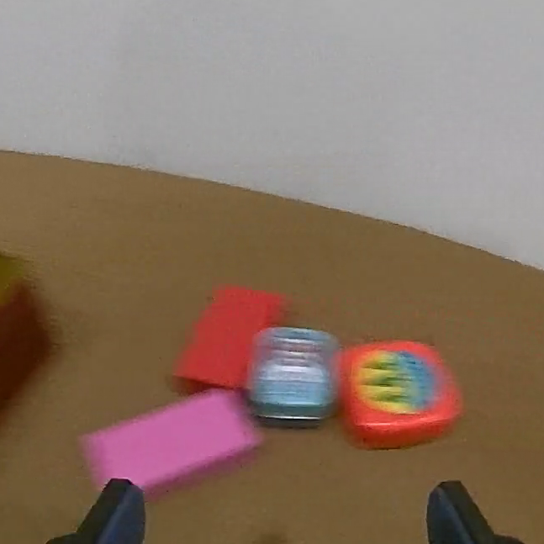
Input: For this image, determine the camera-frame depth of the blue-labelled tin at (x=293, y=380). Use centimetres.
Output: Its depth is about 20.9 centimetres.
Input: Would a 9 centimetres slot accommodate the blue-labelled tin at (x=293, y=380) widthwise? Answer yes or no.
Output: Yes
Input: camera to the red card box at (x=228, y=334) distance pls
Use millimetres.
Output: Somewhere near 235 millimetres.
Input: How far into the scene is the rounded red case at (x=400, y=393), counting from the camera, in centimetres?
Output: I'd say 21.3 centimetres.
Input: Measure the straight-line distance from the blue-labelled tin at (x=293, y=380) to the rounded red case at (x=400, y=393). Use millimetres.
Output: That's roughly 45 millimetres.
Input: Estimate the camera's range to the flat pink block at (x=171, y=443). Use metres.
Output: I'd say 0.197 metres.
